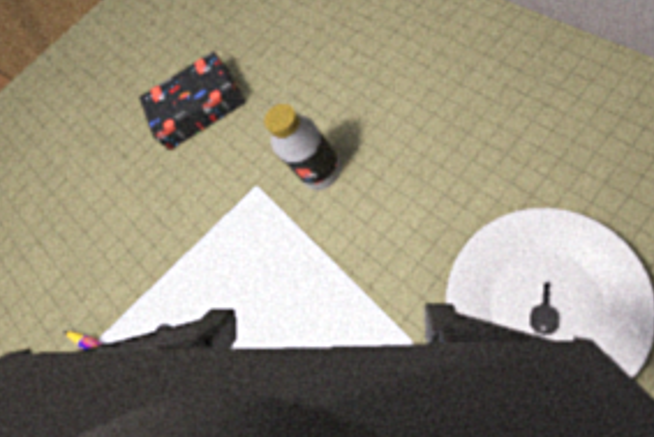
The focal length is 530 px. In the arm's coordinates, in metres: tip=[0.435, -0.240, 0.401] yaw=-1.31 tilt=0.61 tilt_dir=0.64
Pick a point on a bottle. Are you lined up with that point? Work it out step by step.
Bottle: at (303, 146)
Where the gripper would land if lowered straight down: (463, 405)
Error right in the image ≈ -0.119 m
Error up in the image ≈ 0.219 m
Image right, in the arm's axes = (cos(yaw), sin(yaw)) = (cos(-1.31), sin(-1.31)) = (0.258, -0.966)
Image up, in the arm's axes = (-sin(yaw), cos(yaw)) = (0.966, 0.258)
Move = error right * image right + error up * image up = -0.119 * (0.258, -0.966) + 0.219 * (0.966, 0.258) = (0.181, 0.171) m
New position = tip + move = (0.435, -0.240) + (0.181, 0.171) = (0.616, -0.069) m
Length of the move = sqrt(0.181^2 + 0.171^2) = 0.249 m
Lined up (within 0.02 m)? 0.249 >= 0.02, so no
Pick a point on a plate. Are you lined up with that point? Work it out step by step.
Plate: at (576, 273)
Where the gripper would land if lowered straight down: (463, 405)
Error right in the image ≈ 0.104 m
Error up in the image ≈ 0.096 m
Image right, in the arm's axes = (cos(yaw), sin(yaw)) = (cos(-1.31), sin(-1.31)) = (0.258, -0.966)
Image up, in the arm's axes = (-sin(yaw), cos(yaw)) = (0.966, 0.258)
Move = error right * image right + error up * image up = 0.104 * (0.258, -0.966) + 0.096 * (0.966, 0.258) = (0.120, -0.076) m
New position = tip + move = (0.435, -0.240) + (0.120, -0.076) = (0.555, -0.316) m
Length of the move = sqrt(0.120^2 + (-0.076)^2) = 0.142 m
Lined up (within 0.02 m)? 0.142 >= 0.02, so no
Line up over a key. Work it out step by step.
Key: at (544, 315)
Where the gripper would land if lowered straight down: (463, 405)
Error right in the image ≈ 0.073 m
Error up in the image ≈ 0.063 m
Image right, in the arm's axes = (cos(yaw), sin(yaw)) = (cos(-1.31), sin(-1.31)) = (0.258, -0.966)
Image up, in the arm's axes = (-sin(yaw), cos(yaw)) = (0.966, 0.258)
Move = error right * image right + error up * image up = 0.073 * (0.258, -0.966) + 0.063 * (0.966, 0.258) = (0.080, -0.054) m
New position = tip + move = (0.435, -0.240) + (0.080, -0.054) = (0.515, -0.294) m
Length of the move = sqrt(0.080^2 + (-0.054)^2) = 0.097 m
Lined up before moving (within 0.02 m)? 0.097 >= 0.02, so no
